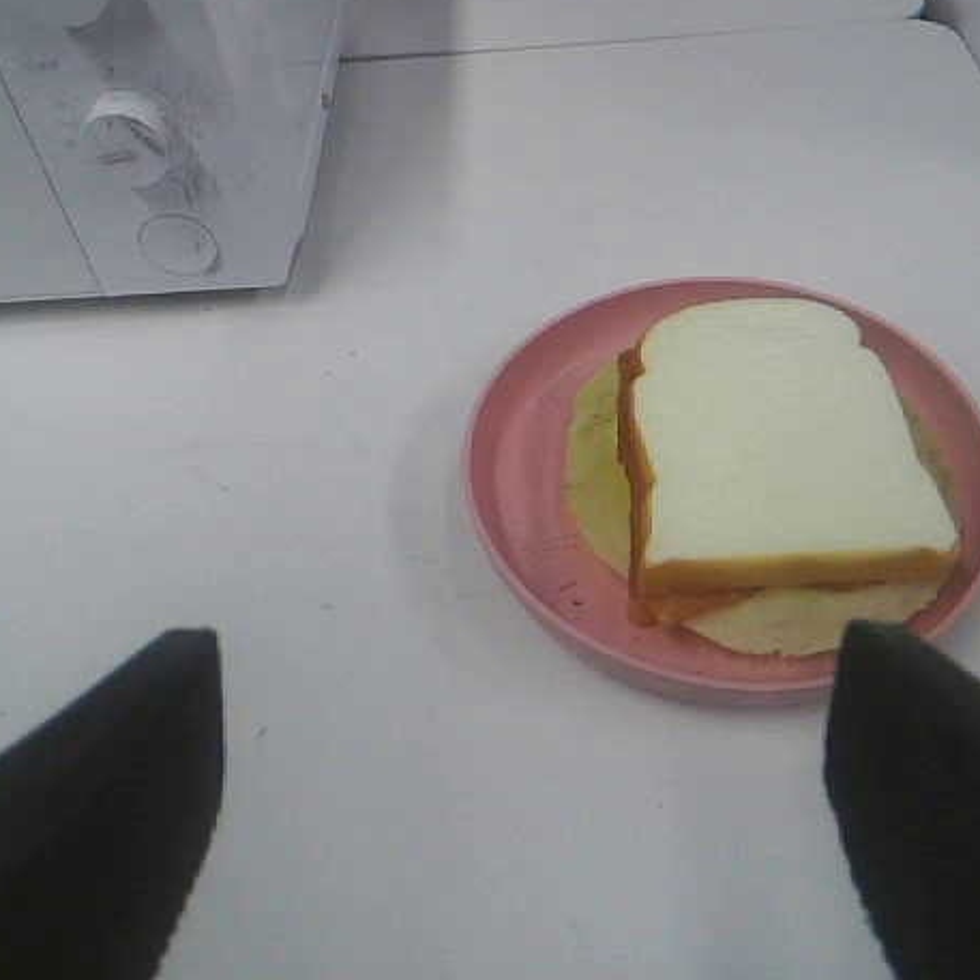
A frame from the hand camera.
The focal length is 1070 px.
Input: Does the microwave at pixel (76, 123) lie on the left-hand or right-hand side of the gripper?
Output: left
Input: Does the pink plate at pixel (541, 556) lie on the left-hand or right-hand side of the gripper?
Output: right
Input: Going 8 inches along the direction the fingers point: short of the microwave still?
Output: Yes.
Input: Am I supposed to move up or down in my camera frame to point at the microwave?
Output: up
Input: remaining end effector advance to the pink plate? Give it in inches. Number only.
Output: 10.8
